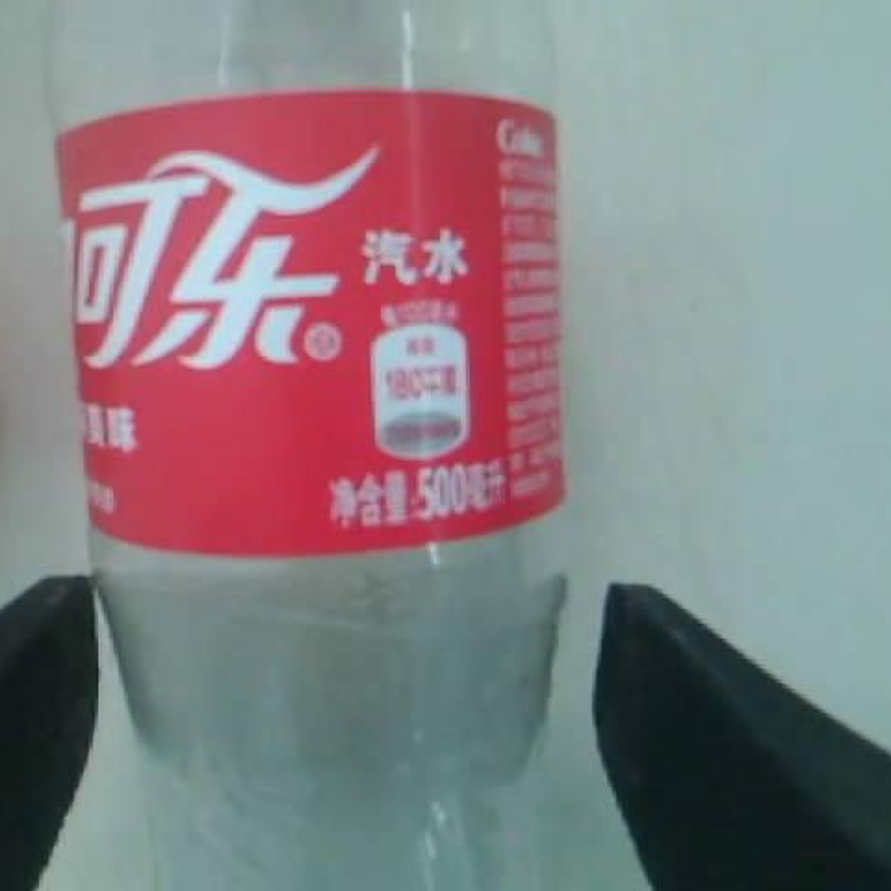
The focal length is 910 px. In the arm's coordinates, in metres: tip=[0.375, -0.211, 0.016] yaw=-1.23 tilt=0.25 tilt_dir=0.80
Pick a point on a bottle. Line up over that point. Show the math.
Bottle: at (314, 316)
Spot straight below the gripper: (360, 648)
Offset right in the picture ≈ -0.002 m
Offset up in the picture ≈ 0.044 m
Picture right, in the arm's axes = (cos(yaw), sin(yaw)) = (cos(-1.23), sin(-1.23)) = (0.334, -0.942)
Picture up, in the arm's axes = (-sin(yaw), cos(yaw)) = (0.942, 0.334)
Move = offset right × picture right + offset up × picture up = -0.002 × (0.334, -0.942) + 0.044 × (0.942, 0.334) = (0.041, 0.017) m
Goal = tip + move = (0.375, -0.211) + (0.041, 0.017) = (0.416, -0.194) m
Length of the move = √(0.041² + 0.017²) = 0.044 m
Lined up before the move (within 0.02 m)? 0.044 ≥ 0.02, so no
